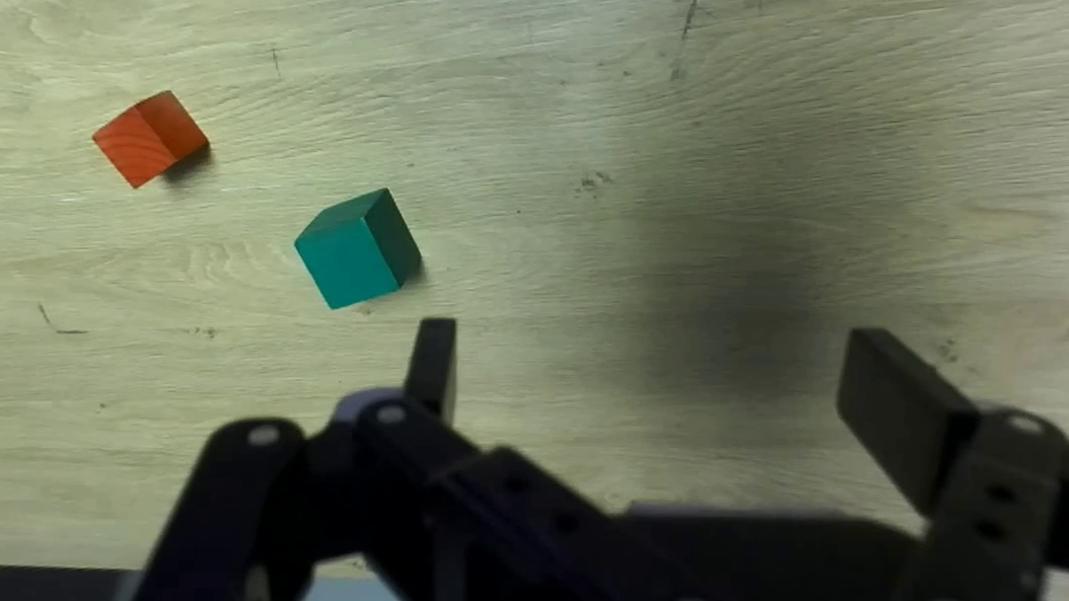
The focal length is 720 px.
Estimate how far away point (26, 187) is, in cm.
48.4
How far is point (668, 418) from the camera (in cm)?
50.8
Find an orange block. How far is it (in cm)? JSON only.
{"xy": [150, 139], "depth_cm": 42.1}
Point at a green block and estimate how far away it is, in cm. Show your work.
Location: (356, 249)
Edge pixels: (311, 274), (407, 226)
Apparent size = sqrt((407 - 311)^2 + (274 - 226)^2) = 107 px
True size: about 6.6 cm
Distance = focal length * true size / apparent size = 720 * 6.6 / 107 = 44.4 cm
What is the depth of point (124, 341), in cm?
53.9
